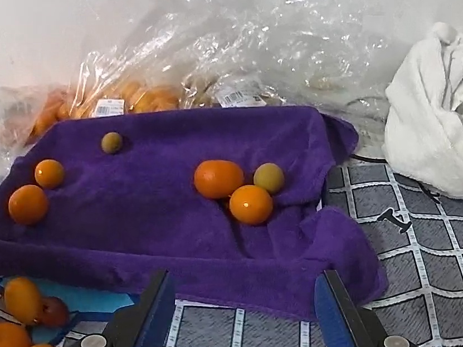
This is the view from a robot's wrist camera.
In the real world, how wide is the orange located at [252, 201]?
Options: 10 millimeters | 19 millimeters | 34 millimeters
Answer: 34 millimeters
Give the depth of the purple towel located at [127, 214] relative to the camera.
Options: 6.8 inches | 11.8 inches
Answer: 11.8 inches
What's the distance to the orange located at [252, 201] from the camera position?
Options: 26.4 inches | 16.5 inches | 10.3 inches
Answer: 10.3 inches
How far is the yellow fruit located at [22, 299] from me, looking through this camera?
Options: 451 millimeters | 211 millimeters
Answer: 211 millimeters
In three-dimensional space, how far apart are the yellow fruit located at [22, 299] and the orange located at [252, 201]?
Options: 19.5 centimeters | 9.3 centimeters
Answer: 19.5 centimeters
